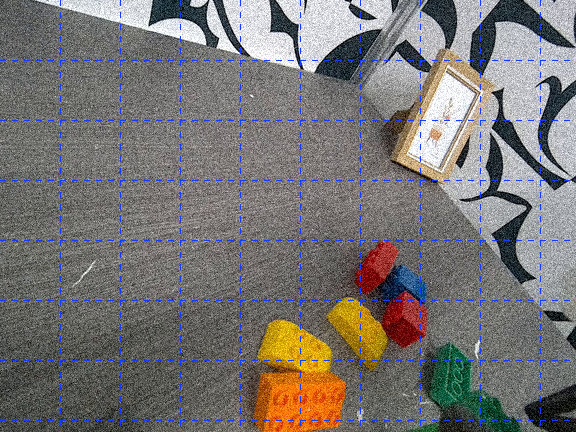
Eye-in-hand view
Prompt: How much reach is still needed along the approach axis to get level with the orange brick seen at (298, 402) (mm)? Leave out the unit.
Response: 85

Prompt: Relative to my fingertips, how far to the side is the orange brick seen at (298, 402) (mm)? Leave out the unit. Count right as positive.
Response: 11

